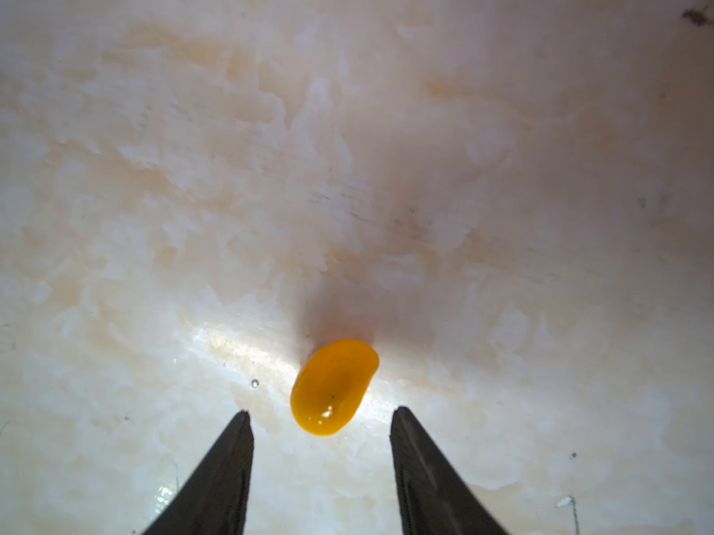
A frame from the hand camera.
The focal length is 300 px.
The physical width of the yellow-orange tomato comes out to 26 mm.
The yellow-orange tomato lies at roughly 112 mm from the camera.
